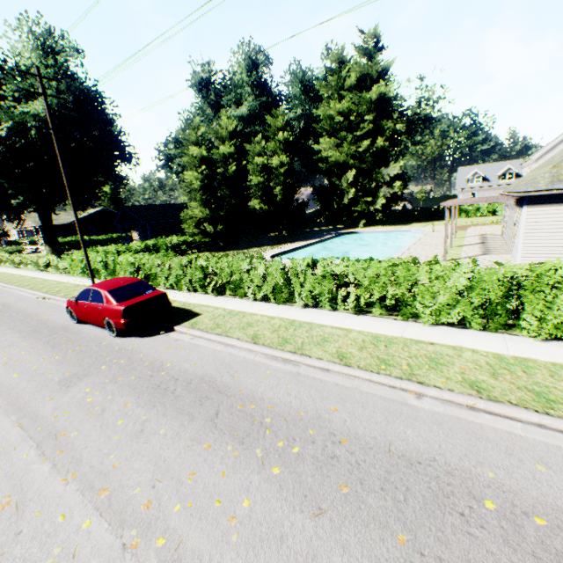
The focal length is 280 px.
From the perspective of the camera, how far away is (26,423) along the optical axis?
557 centimetres

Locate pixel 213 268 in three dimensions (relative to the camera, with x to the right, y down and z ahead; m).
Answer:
(-3.04, -0.57, 12.55)

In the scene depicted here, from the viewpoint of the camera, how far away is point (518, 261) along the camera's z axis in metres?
13.9

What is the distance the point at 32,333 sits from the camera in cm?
1045

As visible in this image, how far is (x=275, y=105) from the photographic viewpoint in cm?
4784

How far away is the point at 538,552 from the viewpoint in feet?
9.56

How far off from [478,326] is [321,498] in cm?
611

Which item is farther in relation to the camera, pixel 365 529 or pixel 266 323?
pixel 266 323

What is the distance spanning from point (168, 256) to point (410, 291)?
1222 cm

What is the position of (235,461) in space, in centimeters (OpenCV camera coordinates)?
(-71, 275, 430)

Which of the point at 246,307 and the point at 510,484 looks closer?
the point at 510,484

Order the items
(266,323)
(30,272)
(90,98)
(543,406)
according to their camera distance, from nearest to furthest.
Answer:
(543,406)
(266,323)
(30,272)
(90,98)

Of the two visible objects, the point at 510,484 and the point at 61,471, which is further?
the point at 61,471

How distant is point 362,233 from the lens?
36781 mm

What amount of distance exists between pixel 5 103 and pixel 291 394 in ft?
135

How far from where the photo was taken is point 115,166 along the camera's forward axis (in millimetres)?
41844

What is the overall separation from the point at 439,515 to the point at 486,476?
955 mm

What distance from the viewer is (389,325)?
325 inches

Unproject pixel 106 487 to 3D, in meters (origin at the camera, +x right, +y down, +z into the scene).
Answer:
(-2.53, 2.97, 4.06)

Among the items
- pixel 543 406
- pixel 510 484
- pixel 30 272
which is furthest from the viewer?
pixel 30 272

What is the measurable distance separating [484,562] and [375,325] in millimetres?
5683

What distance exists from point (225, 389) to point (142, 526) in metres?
2.75

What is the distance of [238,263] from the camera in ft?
37.9
